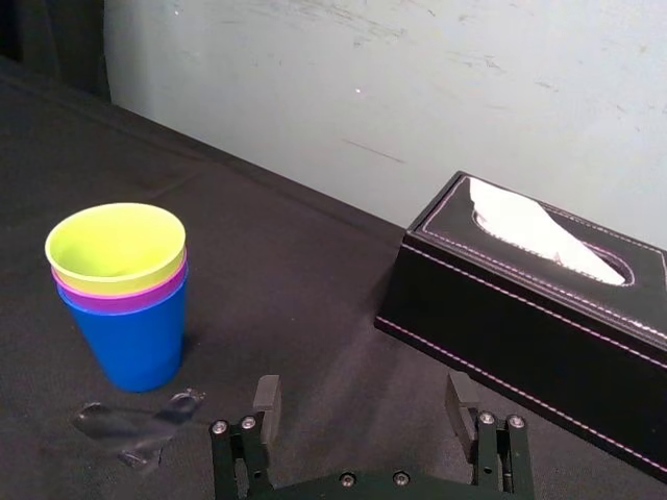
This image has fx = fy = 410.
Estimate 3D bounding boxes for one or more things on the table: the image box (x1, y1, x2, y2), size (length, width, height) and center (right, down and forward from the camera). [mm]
blue plastic cup: [58, 279, 187, 392], [58, 18, 78], [-112, 58, 232] mm

